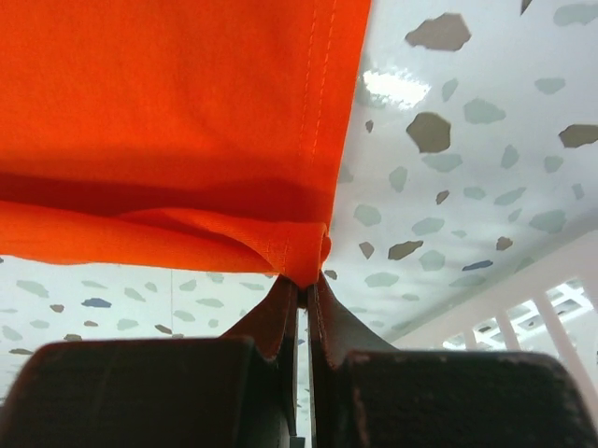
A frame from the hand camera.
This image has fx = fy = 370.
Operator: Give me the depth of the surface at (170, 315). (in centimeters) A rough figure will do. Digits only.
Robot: 25
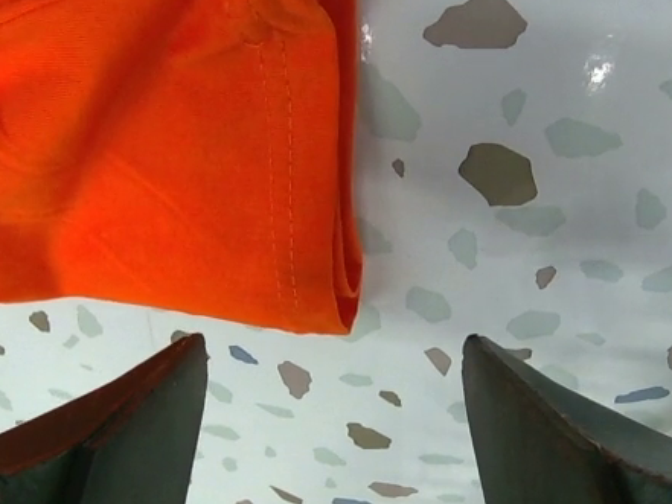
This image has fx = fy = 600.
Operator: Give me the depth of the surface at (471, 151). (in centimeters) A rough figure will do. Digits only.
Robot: 15
